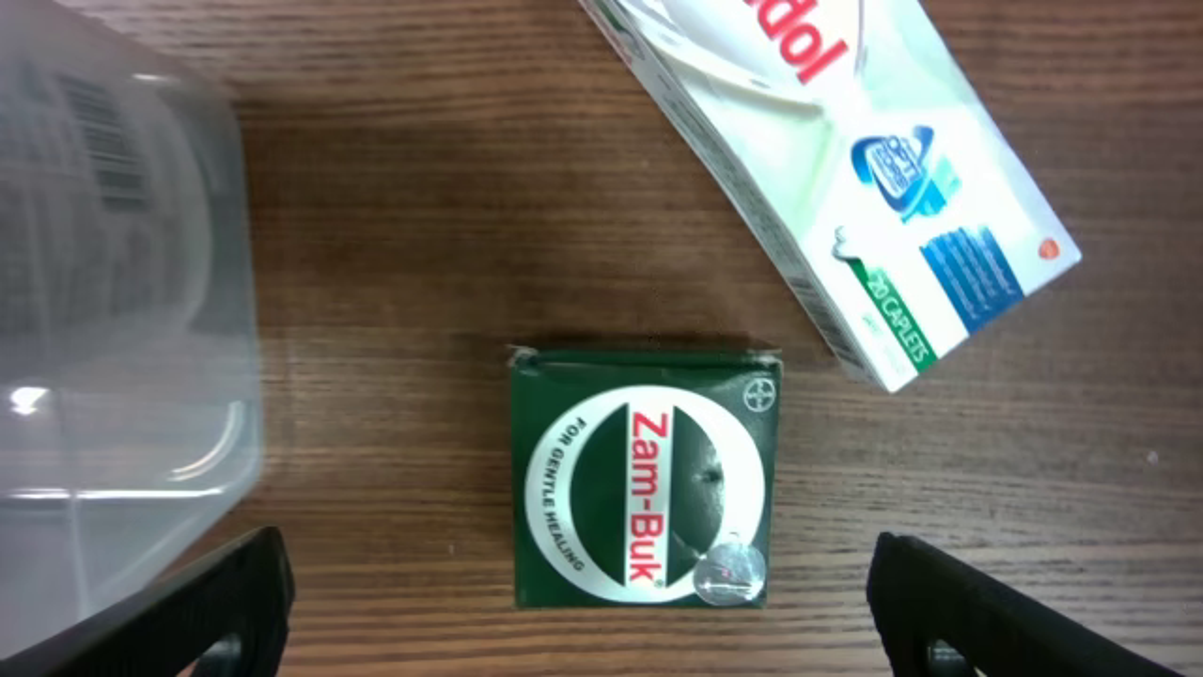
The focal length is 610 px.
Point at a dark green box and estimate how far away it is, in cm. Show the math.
Pixel: (645, 425)
Opposite edges: (514, 477), (771, 477)
Size in pixels = 771 - 514 = 257 px
Physical size: about 5.9 cm
Depth = focal length * physical size / size in pixels = 610 * 5.9 / 257 = 14.0 cm
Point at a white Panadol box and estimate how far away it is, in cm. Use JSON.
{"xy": [812, 91], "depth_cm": 12.1}
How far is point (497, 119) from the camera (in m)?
0.15
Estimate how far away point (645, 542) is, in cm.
14.1
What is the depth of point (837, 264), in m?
0.13
